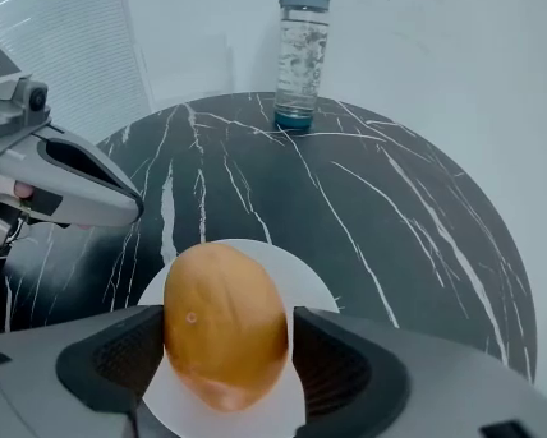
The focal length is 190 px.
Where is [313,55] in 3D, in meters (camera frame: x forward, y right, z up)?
(0.237, 0.070, 0.237)

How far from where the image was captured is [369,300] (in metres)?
0.161

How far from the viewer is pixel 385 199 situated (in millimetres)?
241

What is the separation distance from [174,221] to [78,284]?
0.118m

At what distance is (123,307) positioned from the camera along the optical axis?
0.400ft

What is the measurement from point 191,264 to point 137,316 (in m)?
0.033

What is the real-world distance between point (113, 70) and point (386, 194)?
3.357 ft

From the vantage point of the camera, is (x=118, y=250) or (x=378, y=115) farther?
(x=378, y=115)

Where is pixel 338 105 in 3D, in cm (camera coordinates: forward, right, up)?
(43.5, 16.7, 27.3)

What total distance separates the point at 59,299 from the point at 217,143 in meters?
0.287

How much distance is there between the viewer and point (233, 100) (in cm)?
40.1

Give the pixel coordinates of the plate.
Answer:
(206, 432)

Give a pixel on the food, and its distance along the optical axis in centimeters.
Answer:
(223,324), 7.0 centimeters

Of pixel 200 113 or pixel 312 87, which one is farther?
pixel 200 113

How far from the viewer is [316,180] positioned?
0.246m

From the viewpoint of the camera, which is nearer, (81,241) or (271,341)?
(271,341)

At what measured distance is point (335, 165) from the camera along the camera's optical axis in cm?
27.2

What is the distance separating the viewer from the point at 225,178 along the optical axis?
0.230m

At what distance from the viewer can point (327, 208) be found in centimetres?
21.8
